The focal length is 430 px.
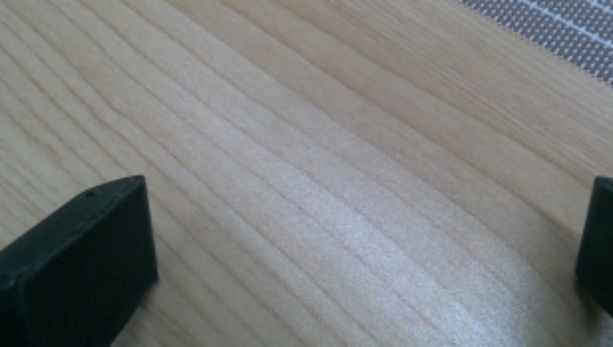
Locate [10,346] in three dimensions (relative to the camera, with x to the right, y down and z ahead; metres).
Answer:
(-0.035, 0.020, 0.053)

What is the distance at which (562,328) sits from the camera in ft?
0.289

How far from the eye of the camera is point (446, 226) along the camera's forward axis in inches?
3.88

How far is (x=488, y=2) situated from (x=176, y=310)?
0.121 metres

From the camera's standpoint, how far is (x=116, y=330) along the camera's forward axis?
0.238 feet

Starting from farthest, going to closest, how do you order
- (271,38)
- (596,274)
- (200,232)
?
1. (271,38)
2. (200,232)
3. (596,274)

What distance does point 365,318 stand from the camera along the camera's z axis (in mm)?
91

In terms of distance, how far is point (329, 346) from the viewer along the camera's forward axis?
0.089 meters

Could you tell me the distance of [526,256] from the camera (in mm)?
95

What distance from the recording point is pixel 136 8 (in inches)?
5.21

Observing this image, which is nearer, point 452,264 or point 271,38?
point 452,264

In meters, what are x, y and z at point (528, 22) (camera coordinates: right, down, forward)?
(0.066, -0.044, 0.124)

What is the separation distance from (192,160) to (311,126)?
0.031 meters

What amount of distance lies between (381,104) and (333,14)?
35mm

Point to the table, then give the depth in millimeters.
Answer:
(283, 176), 106 millimeters

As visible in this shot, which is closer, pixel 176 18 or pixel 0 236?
pixel 0 236

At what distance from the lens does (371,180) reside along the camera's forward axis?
0.105 metres
